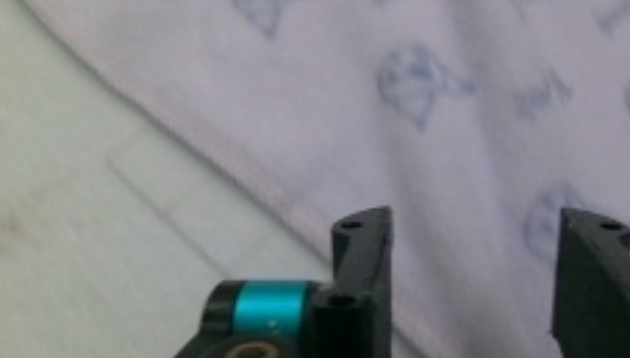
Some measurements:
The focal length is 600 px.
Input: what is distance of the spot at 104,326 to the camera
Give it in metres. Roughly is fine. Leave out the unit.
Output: 0.14
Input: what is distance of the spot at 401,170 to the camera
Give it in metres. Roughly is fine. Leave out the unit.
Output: 0.15
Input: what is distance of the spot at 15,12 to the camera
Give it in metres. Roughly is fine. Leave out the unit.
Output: 0.20
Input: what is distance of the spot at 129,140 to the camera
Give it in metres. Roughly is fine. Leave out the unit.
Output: 0.17
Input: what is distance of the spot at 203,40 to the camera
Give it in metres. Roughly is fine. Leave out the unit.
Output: 0.18
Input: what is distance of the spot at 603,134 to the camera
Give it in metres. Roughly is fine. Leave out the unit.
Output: 0.15
